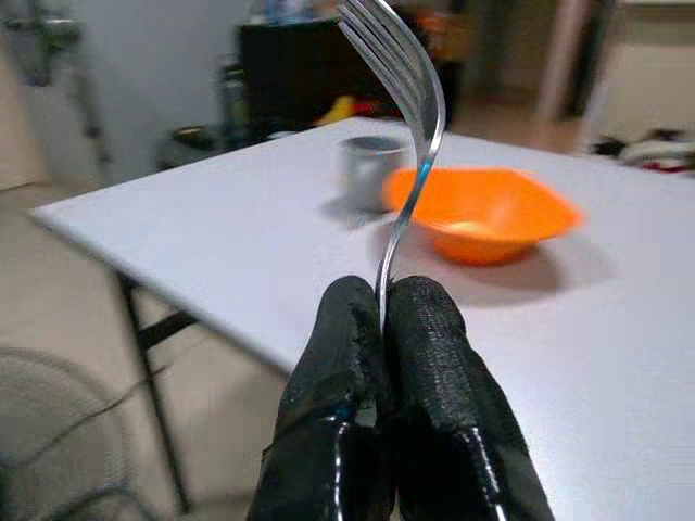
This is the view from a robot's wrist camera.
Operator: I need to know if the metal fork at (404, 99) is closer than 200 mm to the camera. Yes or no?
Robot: Yes
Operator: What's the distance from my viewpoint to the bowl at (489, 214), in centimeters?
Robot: Around 48.3 cm
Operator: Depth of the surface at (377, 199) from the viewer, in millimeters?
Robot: Around 480 mm
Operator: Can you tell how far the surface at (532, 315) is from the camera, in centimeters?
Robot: Around 36.5 cm
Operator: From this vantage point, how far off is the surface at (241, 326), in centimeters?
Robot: Around 34.4 cm
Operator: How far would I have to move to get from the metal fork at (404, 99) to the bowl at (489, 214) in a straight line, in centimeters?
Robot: Around 40.1 cm
